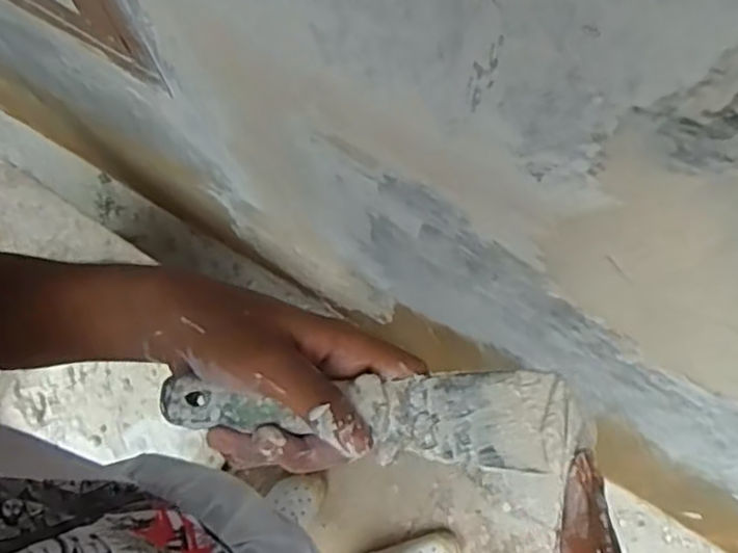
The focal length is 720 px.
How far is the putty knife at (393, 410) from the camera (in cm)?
34.2
